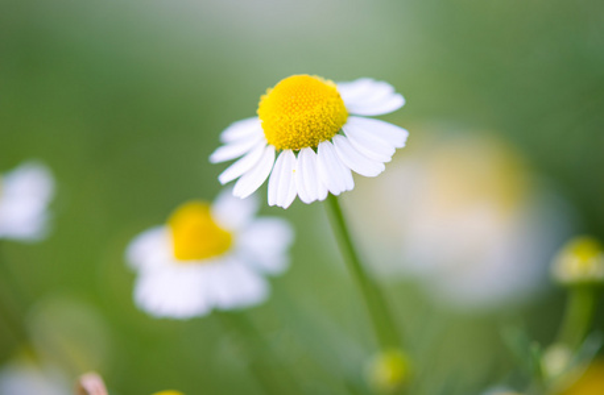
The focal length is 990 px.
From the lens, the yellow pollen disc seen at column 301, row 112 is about 0.098 metres away.
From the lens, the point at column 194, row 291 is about 0.122 metres away.
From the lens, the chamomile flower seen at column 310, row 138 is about 0.098 metres away.
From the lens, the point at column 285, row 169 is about 0.097 metres away.
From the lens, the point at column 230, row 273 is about 0.126 metres away.
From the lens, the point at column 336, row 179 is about 0.093 metres away.
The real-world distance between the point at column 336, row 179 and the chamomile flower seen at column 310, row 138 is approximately 0.007 metres.
